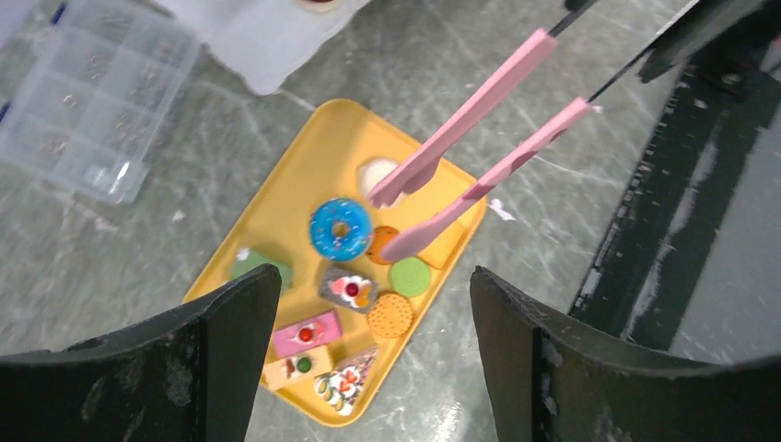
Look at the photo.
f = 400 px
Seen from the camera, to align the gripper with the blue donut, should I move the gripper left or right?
left
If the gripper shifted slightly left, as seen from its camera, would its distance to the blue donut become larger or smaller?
smaller
